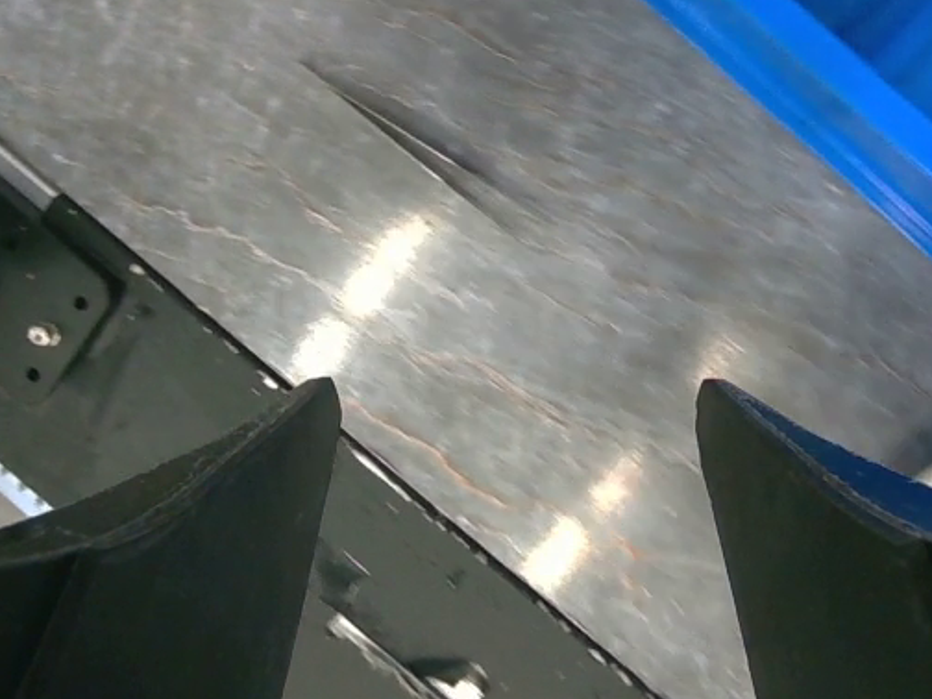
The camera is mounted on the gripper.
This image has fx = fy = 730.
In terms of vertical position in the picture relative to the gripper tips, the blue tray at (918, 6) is further up.
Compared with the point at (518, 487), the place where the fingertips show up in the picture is higher.
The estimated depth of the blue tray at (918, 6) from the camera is 0.25 m.
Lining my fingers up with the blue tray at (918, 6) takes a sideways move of 0.14 m right.
